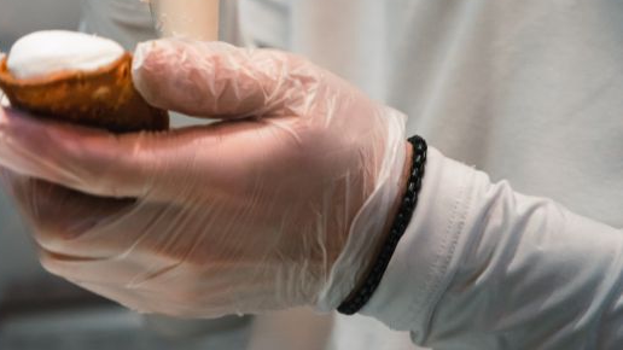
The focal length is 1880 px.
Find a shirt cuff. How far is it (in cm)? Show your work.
Pixel: (426, 244)
Edges: (395, 328), (460, 164)
Span in the image = sqrt((460 - 395)^2 + (328 - 164)^2) = 176 px
Actual span: about 7.1 cm
Distance = focal length * actual span / span in the image = 1880 * 7.1 / 176 = 75.8 cm
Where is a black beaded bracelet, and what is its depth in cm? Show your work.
Pixel: (394, 232)
Edges: (353, 314), (425, 141)
Span in the image = sqrt((425 - 353)^2 + (314 - 141)^2) = 187 px
Actual span: about 7.4 cm
Distance = focal length * actual span / span in the image = 1880 * 7.4 / 187 = 74.4 cm
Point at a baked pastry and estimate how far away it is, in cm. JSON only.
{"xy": [75, 81], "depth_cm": 66.9}
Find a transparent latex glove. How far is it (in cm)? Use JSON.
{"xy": [205, 185], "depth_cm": 69.0}
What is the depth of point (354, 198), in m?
0.73
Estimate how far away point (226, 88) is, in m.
0.69
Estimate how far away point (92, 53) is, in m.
0.68
